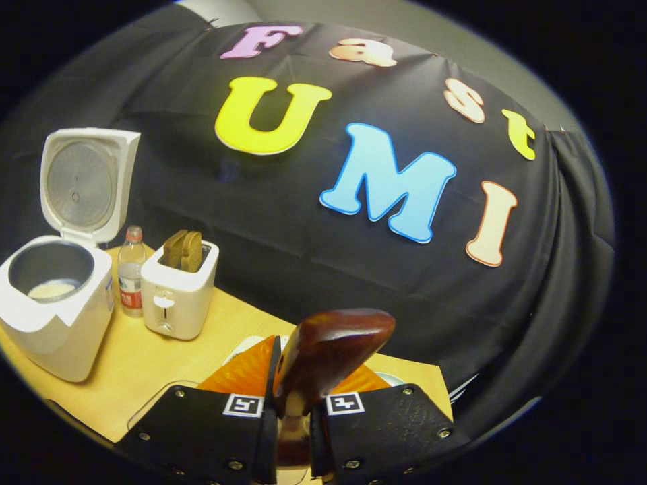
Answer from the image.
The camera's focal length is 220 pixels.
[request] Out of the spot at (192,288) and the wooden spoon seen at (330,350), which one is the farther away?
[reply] spot at (192,288)
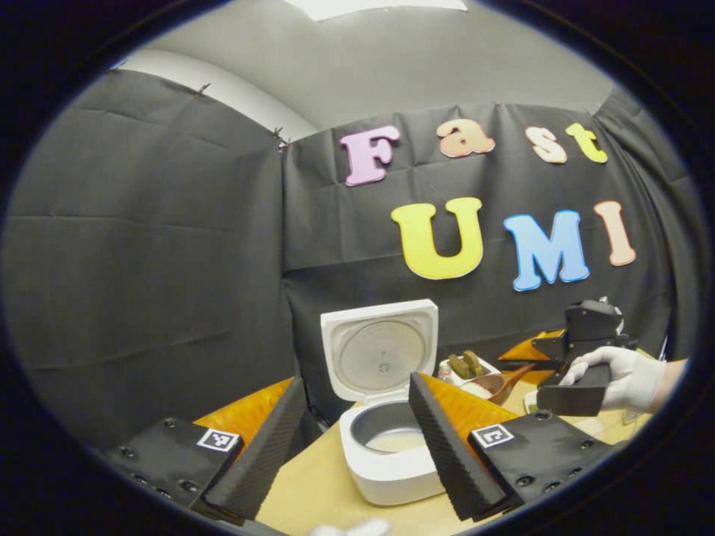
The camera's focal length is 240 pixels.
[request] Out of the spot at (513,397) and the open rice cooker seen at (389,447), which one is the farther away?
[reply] spot at (513,397)
